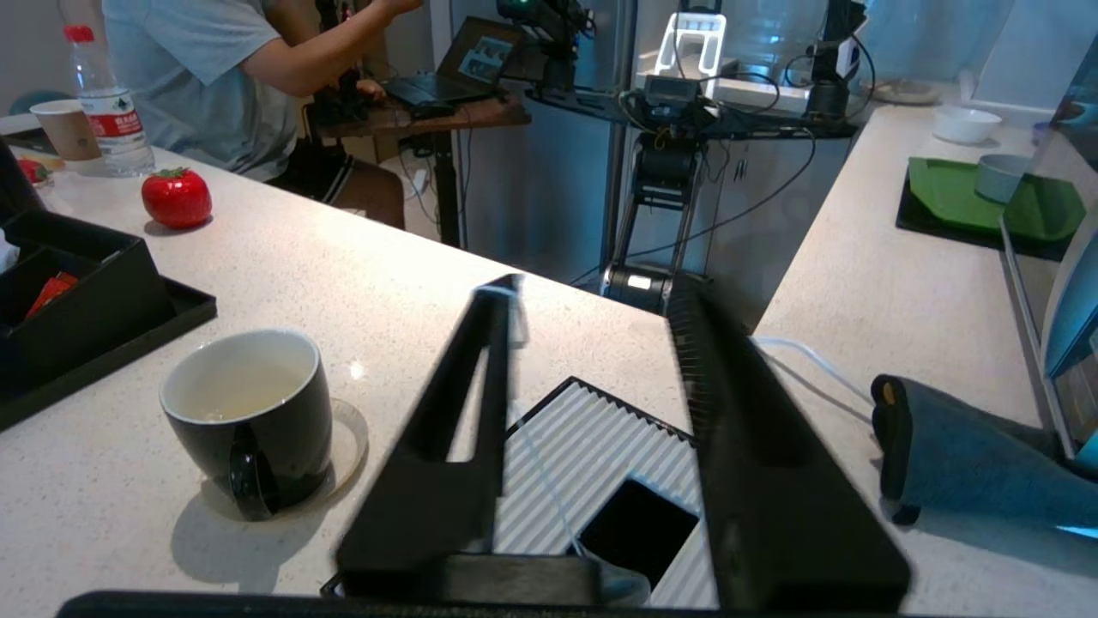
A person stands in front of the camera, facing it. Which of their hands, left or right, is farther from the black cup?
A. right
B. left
B
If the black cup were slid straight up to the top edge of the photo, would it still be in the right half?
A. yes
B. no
B
